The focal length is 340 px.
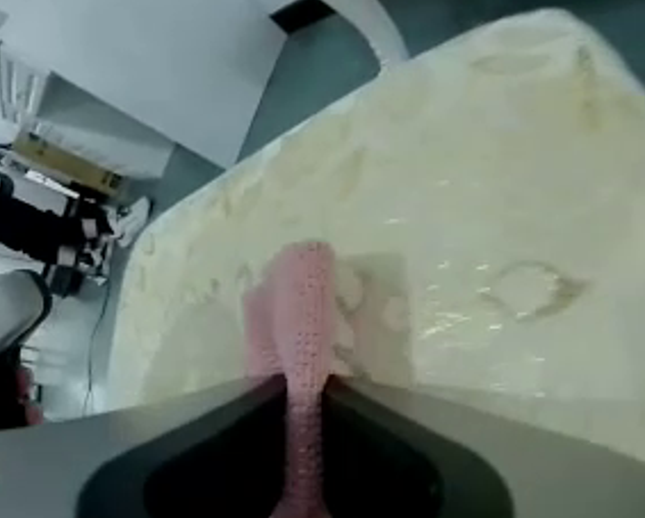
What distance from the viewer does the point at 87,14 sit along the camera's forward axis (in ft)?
2.085

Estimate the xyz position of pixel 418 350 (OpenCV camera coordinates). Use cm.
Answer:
(3.1, 3.0, 10.9)

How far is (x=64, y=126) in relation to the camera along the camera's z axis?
3.561ft

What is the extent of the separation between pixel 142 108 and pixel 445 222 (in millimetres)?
962

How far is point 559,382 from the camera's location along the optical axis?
7.3 cm

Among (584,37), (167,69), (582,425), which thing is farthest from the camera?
(167,69)

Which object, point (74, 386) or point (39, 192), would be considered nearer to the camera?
point (74, 386)

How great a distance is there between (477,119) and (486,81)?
16 millimetres

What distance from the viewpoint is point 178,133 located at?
900 mm

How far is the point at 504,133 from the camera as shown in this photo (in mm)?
95

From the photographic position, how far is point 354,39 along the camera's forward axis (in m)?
0.860

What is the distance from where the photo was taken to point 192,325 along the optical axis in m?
0.168

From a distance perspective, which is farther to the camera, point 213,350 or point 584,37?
point 213,350

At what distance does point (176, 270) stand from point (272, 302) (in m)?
0.107

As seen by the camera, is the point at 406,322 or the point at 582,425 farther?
the point at 406,322

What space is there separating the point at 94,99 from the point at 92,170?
72.0 cm

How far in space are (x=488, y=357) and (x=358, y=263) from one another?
1.98 inches

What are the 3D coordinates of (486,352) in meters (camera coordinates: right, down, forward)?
(0.042, 0.025, 0.085)

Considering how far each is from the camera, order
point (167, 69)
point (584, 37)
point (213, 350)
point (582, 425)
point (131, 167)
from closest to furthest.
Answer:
point (582, 425) < point (584, 37) < point (213, 350) < point (167, 69) < point (131, 167)

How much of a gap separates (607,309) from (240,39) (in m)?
1.209

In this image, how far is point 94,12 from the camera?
0.645 metres

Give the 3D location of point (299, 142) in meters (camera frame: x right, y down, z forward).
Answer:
(-0.011, -0.055, 0.156)

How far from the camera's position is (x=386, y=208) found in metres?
0.115
